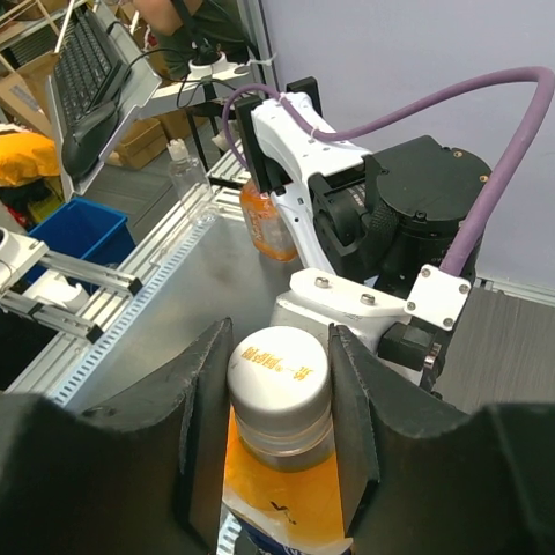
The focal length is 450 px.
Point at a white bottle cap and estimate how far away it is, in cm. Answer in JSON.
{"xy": [279, 367], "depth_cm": 12.7}
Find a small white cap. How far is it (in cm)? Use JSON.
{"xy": [178, 150], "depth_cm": 83.5}
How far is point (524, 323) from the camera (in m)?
0.686
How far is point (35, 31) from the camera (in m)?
2.833
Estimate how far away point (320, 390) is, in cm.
12.2
